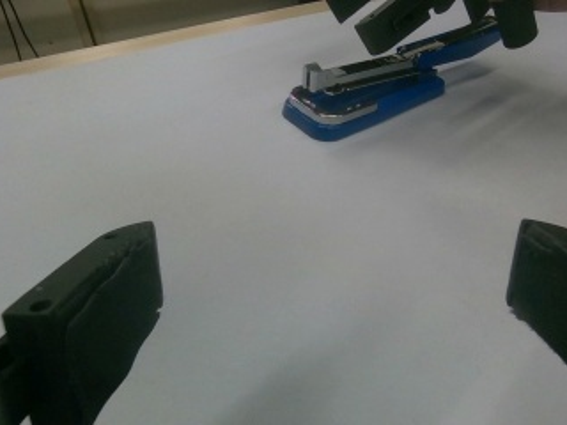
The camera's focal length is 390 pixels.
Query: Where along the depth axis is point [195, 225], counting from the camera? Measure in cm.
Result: 20.4 centimetres.
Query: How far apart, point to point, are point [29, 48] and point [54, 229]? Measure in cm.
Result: 126.7 centimetres.
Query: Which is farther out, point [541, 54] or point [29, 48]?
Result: Point [29, 48].
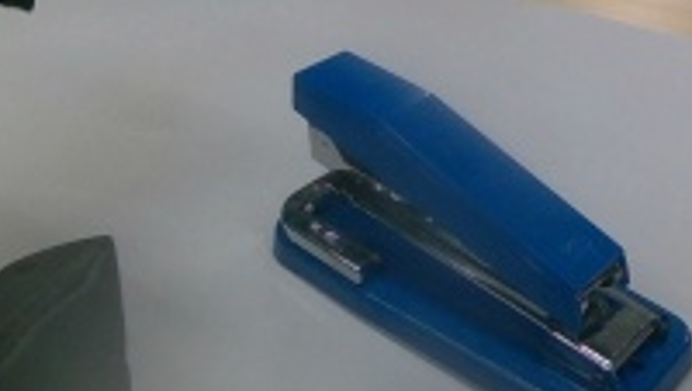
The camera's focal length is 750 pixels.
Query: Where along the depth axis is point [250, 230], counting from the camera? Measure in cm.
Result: 27.1 centimetres.
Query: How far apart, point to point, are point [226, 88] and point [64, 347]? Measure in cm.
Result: 29.2 centimetres.
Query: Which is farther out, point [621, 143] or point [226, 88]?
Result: Point [226, 88].
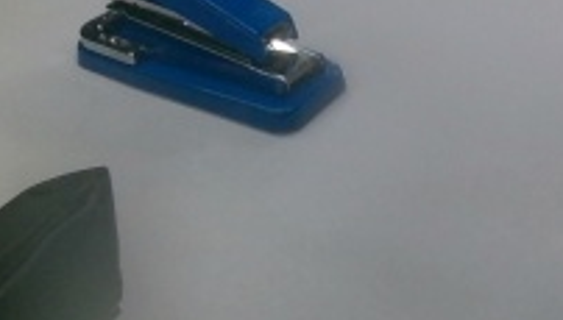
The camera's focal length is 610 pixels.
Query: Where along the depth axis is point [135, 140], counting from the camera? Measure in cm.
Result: 25.8 centimetres.
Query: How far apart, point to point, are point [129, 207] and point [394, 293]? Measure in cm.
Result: 10.2 centimetres.
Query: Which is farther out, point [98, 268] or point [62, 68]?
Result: Point [62, 68].
